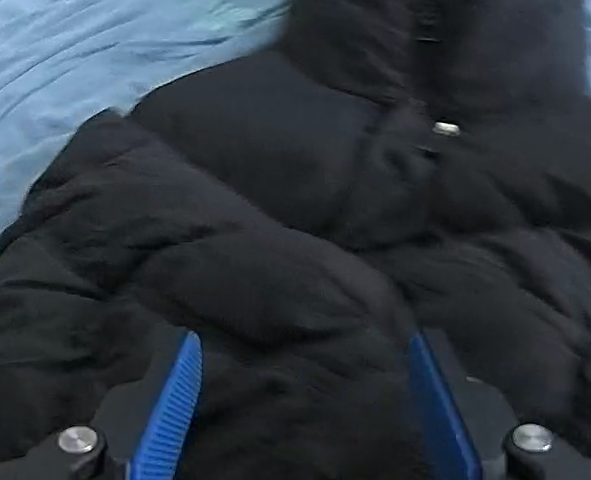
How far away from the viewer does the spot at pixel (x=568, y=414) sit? around 19.3cm
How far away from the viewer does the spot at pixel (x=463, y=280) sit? around 22.9cm
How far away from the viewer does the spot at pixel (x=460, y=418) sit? around 8.2cm
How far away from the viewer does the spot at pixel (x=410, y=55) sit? around 36.7cm
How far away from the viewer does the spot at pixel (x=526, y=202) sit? around 29.6cm
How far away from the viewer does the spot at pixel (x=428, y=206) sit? around 31.8cm
